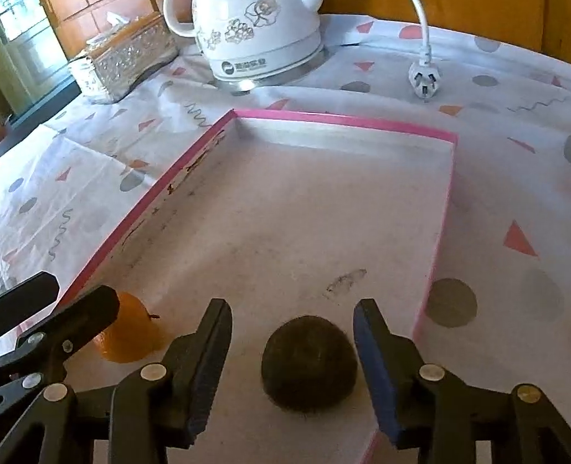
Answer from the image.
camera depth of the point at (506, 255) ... 17 centimeters
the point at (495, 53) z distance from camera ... 28 centimeters
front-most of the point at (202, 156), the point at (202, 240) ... the point at (202, 240)
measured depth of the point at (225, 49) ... 33 centimeters
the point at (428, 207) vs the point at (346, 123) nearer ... the point at (428, 207)
